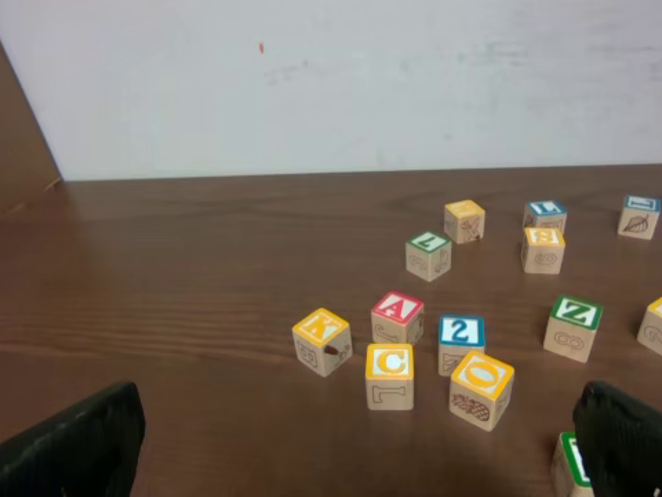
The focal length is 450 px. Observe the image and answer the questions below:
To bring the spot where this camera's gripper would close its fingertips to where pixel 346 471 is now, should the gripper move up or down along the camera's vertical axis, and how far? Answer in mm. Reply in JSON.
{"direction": "down", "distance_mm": 94}

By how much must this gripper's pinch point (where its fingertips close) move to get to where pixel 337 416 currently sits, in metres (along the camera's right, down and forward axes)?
(0.000, 0.074, 0.193)

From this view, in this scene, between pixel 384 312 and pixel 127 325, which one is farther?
pixel 127 325

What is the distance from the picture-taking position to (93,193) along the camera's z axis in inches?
25.72

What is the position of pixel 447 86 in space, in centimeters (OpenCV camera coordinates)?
(14.5, -20.1, 54.8)

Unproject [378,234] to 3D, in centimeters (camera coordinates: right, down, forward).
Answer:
(5.1, -1.5, 47.6)

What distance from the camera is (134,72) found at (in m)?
0.603

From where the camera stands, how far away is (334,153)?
24.31 inches

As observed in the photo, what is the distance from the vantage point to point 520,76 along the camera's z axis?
52.7 cm

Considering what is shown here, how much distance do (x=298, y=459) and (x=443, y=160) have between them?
44.6 cm

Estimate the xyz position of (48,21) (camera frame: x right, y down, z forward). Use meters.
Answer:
(-0.360, -0.290, 0.587)

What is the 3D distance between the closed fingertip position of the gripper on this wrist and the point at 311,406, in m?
0.214

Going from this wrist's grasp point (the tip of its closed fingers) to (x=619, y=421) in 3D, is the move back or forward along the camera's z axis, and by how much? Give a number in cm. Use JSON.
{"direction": "back", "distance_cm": 1.8}

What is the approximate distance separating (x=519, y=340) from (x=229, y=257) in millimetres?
288

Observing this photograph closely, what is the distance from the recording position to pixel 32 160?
2.153 feet

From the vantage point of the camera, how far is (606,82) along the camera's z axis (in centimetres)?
51.4

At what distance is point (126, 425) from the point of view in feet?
0.300

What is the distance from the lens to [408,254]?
402 millimetres

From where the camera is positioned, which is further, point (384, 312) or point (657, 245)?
point (657, 245)

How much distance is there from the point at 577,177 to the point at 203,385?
489mm

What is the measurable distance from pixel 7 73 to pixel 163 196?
0.264 meters

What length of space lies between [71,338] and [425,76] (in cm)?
46.9

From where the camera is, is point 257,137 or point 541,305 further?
point 257,137

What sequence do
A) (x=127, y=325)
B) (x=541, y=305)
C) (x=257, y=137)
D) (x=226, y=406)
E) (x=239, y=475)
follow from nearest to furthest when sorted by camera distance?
(x=239, y=475) → (x=226, y=406) → (x=541, y=305) → (x=127, y=325) → (x=257, y=137)

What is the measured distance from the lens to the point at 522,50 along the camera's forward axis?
1.682ft

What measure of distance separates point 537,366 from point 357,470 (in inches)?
5.63

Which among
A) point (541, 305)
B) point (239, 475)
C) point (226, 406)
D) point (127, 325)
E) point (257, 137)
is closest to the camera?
point (239, 475)
